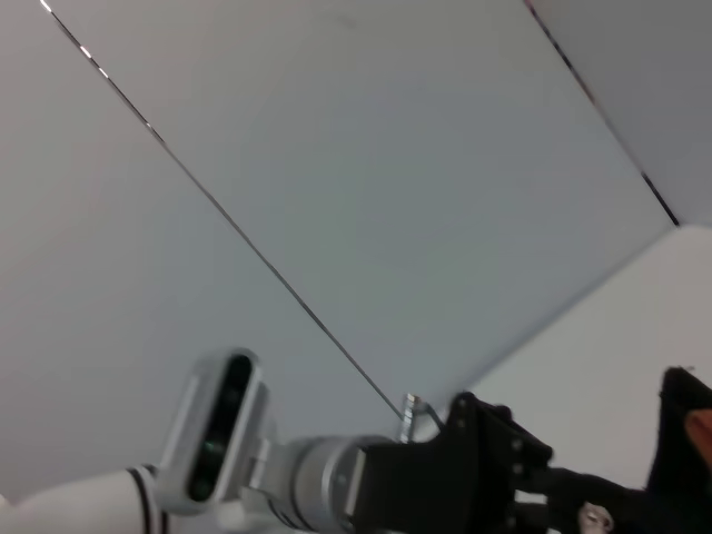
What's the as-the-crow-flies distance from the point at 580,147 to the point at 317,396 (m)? The vector from the point at 580,147 to the point at 317,396 has a length of 0.414 m.
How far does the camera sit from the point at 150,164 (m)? The camera is separated from the point at 150,164 by 0.700 m.
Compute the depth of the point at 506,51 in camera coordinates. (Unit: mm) Relative to the camera, the point at 506,51 sits at a depth of 741 mm.
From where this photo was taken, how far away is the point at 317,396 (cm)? The point at 317,396 appears at a camera distance of 77.4 cm.
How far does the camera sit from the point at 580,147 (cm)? Along the camera's viewing axis, the point at 580,147 is 77.2 cm out.
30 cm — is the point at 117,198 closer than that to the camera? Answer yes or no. No
